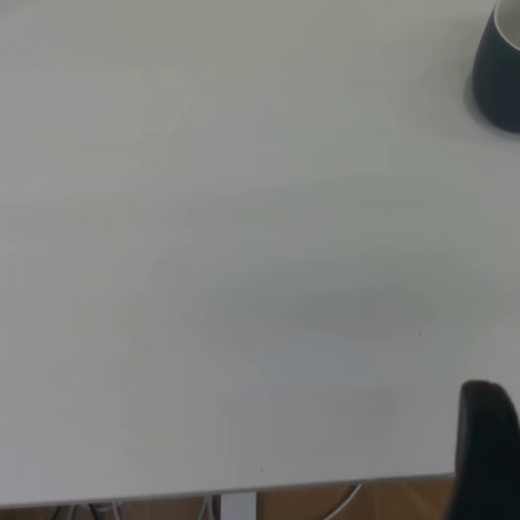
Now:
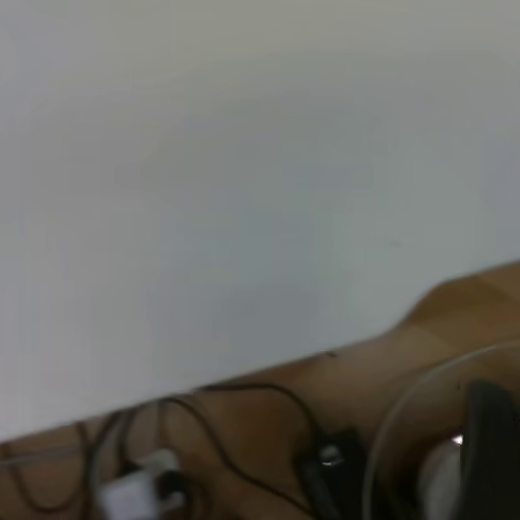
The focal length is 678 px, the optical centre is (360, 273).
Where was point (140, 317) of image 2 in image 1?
[237, 407]
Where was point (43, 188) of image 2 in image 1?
[187, 283]
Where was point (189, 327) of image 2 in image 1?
[278, 425]
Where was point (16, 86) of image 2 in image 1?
[188, 203]
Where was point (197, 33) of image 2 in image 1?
[340, 186]
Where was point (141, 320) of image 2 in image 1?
[237, 410]
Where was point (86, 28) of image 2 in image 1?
[254, 170]
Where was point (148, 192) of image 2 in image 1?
[271, 301]
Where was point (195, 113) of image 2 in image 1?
[324, 245]
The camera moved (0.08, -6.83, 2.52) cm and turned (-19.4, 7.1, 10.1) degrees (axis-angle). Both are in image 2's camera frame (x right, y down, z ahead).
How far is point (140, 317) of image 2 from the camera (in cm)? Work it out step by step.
Same point in image 1: (237, 407)
Lens distortion: small
With the camera's turn undone = (237, 407) rotated by (19.4, -7.1, -10.1) degrees = (156, 204)
Shift in y = 204 - 317 = -113 px
Pixels from centre = 204 - 273 = -69 px
Depth = (focal length * move down - pixels from centre * move ahead) / shift = (678 * (-6.83) - (-69) * 2.52) / (-113) = (-4630.74 - (-173.88)) / (-113) = -4456.86 / (-113) = 39.4 cm
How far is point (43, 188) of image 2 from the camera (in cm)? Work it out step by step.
Same point in image 1: (187, 283)
Lens distortion: small
With the camera's turn undone = (187, 283) rotated by (19.4, -7.1, -10.1) degrees = (67, 84)
Shift in y = 84 - 188 = -104 px
Pixels from centre = 84 - 273 = -189 px
Depth = (focal length * move down - pixels from centre * move ahead) / shift = (678 * (-6.83) - (-189) * 2.52) / (-104) = (-4630.74 - (-476.28)) / (-104) = -4154.46 / (-104) = 39.9 cm
